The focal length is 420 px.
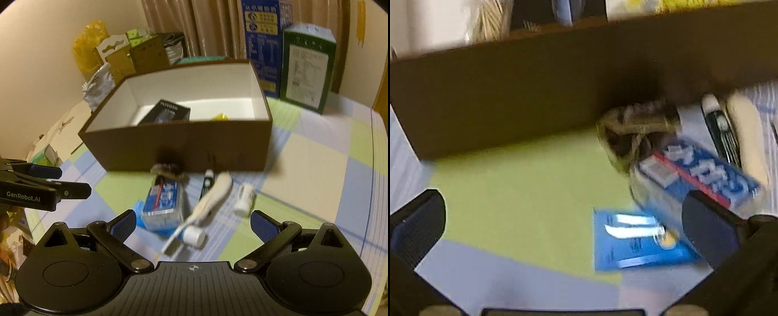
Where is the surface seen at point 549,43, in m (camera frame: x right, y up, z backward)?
(-0.019, 0.062, -0.222)

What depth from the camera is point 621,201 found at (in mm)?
307

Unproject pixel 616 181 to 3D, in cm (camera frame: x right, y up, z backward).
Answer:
(2.4, -1.7, -31.4)

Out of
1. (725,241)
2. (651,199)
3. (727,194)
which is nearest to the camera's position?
(725,241)

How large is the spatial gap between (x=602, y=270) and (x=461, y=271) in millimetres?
94

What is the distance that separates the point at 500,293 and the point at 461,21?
9.58 inches

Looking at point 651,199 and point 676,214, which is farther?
point 651,199

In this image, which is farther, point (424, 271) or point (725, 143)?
point (725, 143)

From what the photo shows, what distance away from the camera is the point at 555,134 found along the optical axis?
0.32 m

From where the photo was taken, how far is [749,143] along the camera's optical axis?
0.32 meters

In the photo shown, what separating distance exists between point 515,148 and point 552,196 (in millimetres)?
47

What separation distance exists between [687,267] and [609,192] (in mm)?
80

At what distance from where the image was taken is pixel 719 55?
11.54 inches

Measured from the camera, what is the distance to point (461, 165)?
303 millimetres

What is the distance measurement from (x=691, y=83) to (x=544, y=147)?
4.91 inches

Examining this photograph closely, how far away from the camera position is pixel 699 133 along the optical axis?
1.121 ft

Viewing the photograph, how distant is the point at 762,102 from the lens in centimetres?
36.2

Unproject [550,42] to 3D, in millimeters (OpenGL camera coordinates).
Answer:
(-18, 63, -222)

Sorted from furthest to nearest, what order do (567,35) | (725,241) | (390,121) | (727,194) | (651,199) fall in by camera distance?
(390,121) → (651,199) → (727,194) → (567,35) → (725,241)

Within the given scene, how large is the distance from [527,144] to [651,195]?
0.335 feet

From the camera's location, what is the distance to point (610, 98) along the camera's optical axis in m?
0.30

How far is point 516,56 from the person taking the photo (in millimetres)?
223

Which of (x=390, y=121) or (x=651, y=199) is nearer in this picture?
(x=651, y=199)
